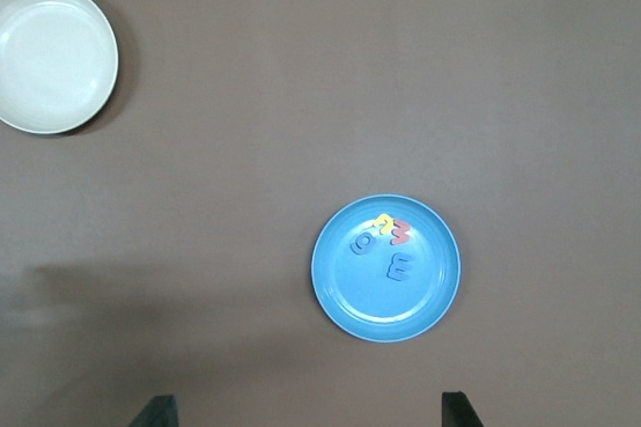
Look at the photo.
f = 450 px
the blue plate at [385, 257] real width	196 mm
